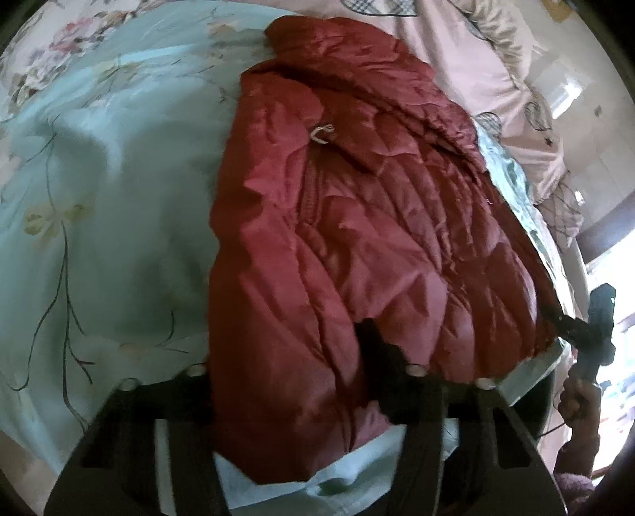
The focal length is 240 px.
Query: Assess if the dark red quilted jacket at [357, 222] is at a larger distance from the camera than pixel [232, 253]. (yes/no)
Result: Yes
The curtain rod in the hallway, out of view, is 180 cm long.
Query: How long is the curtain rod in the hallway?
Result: The curtain rod in the hallway is 180 cm long.
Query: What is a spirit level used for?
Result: A spirit level is used to check whether a surface is perfectly horizontal or vertical.
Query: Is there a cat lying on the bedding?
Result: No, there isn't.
Query: Less than 0.2 m from the camera: is that where pixel [472, 124] is? (yes/no)
Result: No
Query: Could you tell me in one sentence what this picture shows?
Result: A dark red quilted jacket lies on pale-blue floral bedding, with black gripper parts in the foreground and a hand holding a black device at the right.
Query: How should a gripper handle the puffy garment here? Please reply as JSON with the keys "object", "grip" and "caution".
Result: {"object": "quilted jacket", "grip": "pinch a fold of the fabric gently", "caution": "avoid snagging the zip or pulling up the sheet beneath"}
